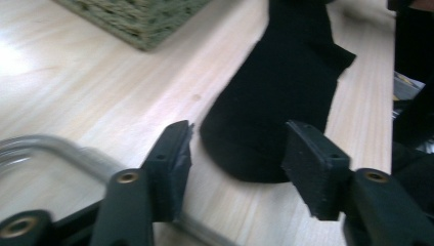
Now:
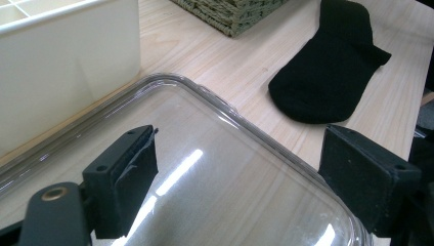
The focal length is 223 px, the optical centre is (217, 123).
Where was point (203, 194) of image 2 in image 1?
out of view
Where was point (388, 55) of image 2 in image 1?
[352, 56]
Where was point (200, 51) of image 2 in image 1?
[93, 82]
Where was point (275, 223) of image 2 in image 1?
out of view
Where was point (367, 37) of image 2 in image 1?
[326, 31]
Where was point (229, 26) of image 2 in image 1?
[138, 35]
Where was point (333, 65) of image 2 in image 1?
[288, 77]
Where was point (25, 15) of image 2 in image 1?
out of view
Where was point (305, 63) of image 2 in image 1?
[252, 80]
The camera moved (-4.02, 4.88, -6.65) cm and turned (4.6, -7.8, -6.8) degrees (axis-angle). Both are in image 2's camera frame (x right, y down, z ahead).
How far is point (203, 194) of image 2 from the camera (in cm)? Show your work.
In image 1: out of view, so can't triangulate
Depth by eye ≈ 14.5 cm
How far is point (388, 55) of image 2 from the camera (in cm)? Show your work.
In image 1: (352, 56)
Lens distortion: small
Corrected for the turn = (352, 56) rotated by (-4.6, 7.8, 6.8) degrees = (401, 89)
Parallax in y = 89 - 55 = 34 px
Pixels from centre = 89 - 123 = -34 px
Depth = (focal length * move down - pixels from centre * move ahead) / parallax = (223 * 4.88 - (-34) * (-6.65)) / 34 = (1088.24 - 226.1) / 34 = 862.14 / 34 = 25.4 cm
